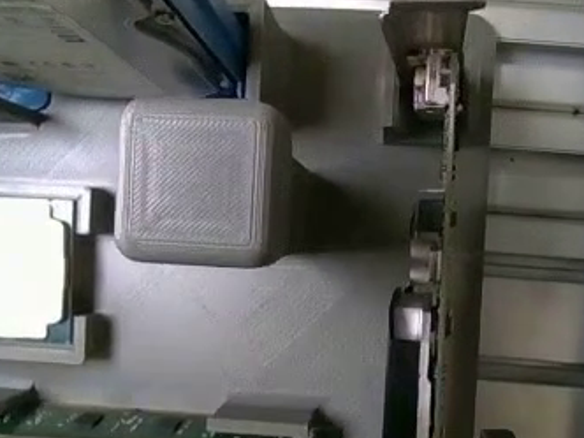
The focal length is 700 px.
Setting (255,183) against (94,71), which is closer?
(255,183)

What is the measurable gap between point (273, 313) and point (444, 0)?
0.494ft

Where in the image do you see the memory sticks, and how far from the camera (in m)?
(97, 423), 0.253 m

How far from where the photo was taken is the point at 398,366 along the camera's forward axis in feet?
0.590

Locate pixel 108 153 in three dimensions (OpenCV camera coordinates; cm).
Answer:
(-6.9, -2.4, 27.1)

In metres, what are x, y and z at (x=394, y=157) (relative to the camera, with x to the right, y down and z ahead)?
(0.038, -0.023, 0.255)

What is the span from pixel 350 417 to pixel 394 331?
0.275ft

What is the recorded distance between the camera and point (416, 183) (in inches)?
9.97

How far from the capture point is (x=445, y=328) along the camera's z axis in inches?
7.33

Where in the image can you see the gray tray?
[273,342]

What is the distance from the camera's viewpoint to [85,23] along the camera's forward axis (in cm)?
18.4

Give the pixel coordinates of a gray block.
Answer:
[201, 180]

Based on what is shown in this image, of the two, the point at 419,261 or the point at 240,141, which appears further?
the point at 419,261

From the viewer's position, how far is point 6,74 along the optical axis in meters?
0.243

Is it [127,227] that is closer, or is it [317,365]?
[127,227]

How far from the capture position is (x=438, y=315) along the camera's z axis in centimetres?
17.9

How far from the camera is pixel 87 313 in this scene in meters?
0.267

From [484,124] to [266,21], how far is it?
86 millimetres

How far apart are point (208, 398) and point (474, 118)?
143 mm

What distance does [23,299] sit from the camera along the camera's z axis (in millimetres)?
261
